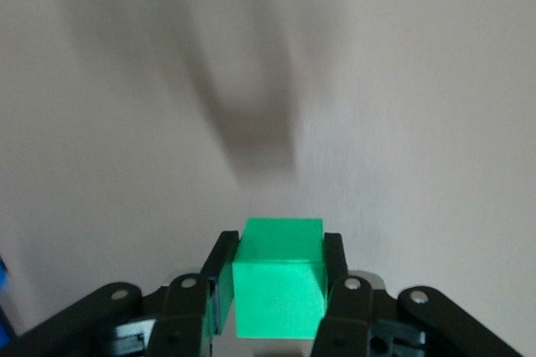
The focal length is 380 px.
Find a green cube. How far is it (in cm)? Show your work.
Location: (280, 290)
Edges: (280, 218), (280, 339)
Apparent size = 339 - 218 = 121 px
Physical size ~ 4.6 cm
Distance = focal length * physical size / apparent size = 380 * 4.6 / 121 = 14.4 cm
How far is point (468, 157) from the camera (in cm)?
23.1
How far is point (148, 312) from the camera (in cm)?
11.0
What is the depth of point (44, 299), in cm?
25.5
